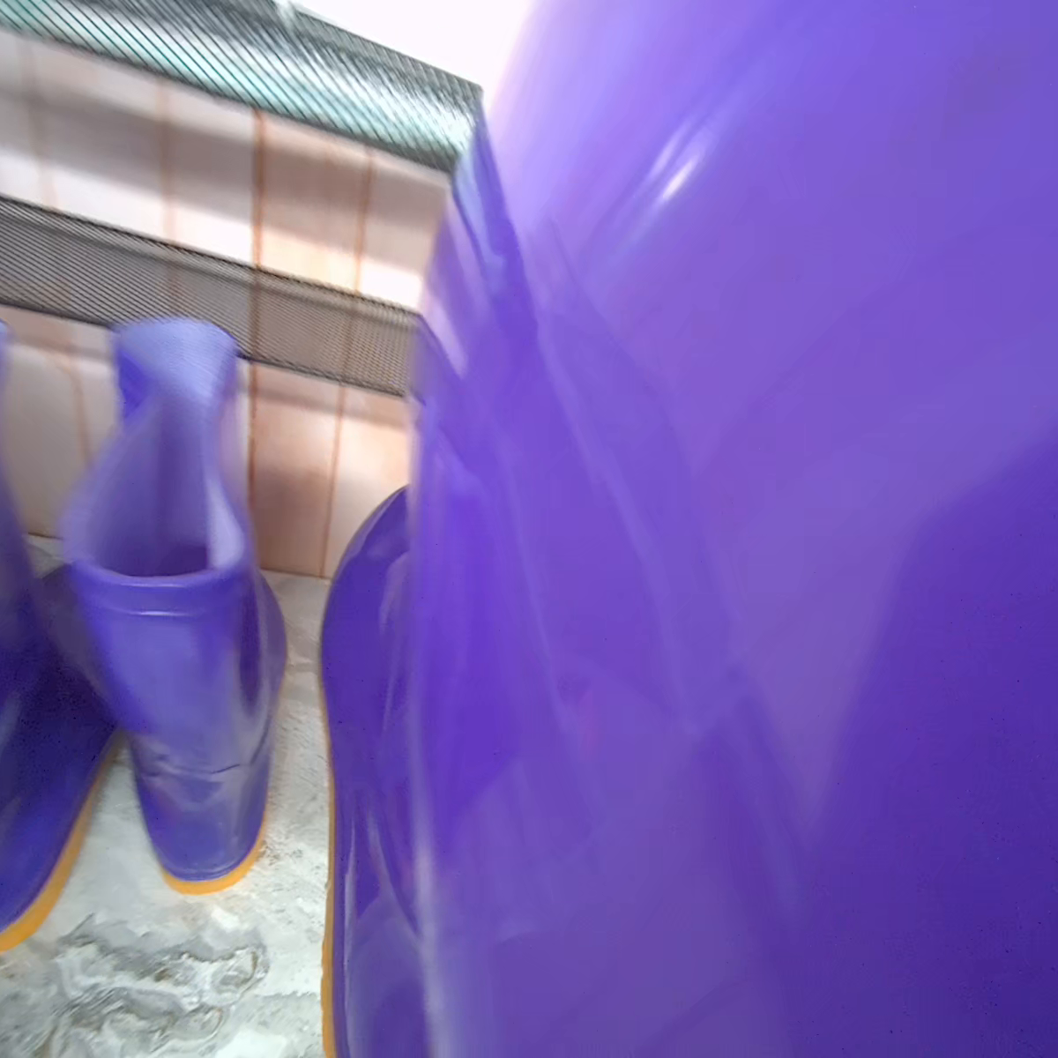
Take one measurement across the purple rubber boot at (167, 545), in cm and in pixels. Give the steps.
Real size: about 28.6 cm
Edge pixels: (130, 327), (226, 886)
Size in pixels = sqrt((226 - 130)^2 + (886 - 327)^2) = 567 px
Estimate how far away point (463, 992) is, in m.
0.098
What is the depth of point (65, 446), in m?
0.455
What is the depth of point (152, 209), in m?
0.360
